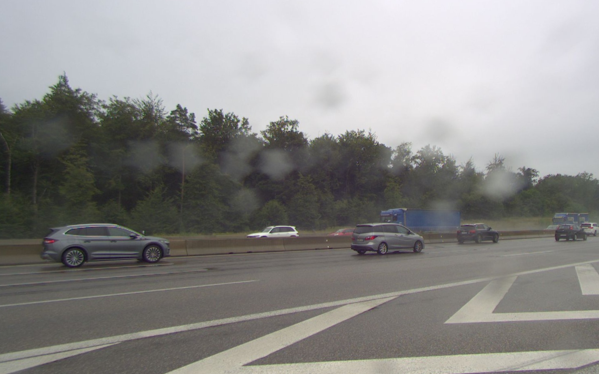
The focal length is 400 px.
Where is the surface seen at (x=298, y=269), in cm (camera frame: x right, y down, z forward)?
(-1, 243, 1221)

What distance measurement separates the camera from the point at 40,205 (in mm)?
65273

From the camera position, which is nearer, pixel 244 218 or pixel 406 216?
pixel 406 216

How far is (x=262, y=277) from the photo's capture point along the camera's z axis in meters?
10.4

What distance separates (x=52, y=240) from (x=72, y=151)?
229 ft

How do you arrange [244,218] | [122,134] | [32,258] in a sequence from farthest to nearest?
[122,134], [244,218], [32,258]

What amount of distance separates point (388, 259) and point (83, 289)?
1165cm

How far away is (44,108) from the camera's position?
252 feet

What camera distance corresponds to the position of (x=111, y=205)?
226 feet

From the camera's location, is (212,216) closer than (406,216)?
No

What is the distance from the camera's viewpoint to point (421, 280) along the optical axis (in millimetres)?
9022

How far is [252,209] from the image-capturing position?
255 feet

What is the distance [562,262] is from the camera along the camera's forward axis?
1263cm

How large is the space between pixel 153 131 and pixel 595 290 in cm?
8319

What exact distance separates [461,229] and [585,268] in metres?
21.7

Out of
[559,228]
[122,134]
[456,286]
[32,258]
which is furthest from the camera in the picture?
[122,134]

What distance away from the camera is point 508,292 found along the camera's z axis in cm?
748

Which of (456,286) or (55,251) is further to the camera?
(55,251)

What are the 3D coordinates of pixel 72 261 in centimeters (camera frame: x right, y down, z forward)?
(-842, 270, 1557)

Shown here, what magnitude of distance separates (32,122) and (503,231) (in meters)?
79.6

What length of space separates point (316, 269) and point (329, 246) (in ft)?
45.8

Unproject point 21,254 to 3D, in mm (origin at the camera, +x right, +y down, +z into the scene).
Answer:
(-9782, 2307, 14897)

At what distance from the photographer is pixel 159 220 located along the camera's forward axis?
6587 centimetres
